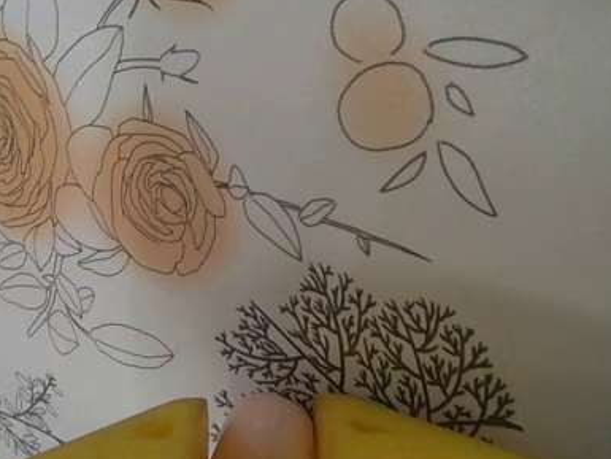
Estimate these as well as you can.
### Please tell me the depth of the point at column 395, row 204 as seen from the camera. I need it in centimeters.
Around 8.1 centimeters.

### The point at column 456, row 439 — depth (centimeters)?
Around 7.8 centimeters.

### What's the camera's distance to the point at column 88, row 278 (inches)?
Around 4.5 inches.

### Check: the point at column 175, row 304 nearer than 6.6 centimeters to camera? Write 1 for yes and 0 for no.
0

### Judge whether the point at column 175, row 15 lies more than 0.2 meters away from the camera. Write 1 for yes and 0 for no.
0

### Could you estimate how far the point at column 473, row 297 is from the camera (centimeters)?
Around 8.0 centimeters.

